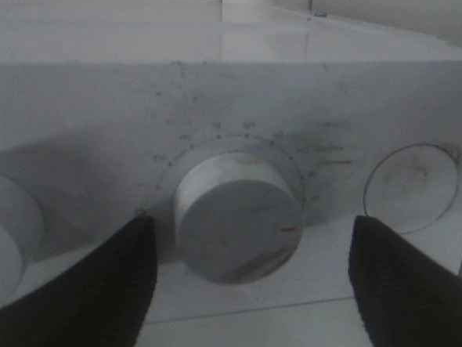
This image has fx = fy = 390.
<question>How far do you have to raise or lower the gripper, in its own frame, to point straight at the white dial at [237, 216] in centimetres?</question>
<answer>1.5 up</answer>
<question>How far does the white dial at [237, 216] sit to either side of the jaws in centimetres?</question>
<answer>0.4 to the left</answer>
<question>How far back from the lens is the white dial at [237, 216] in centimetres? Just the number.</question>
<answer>10.9</answer>
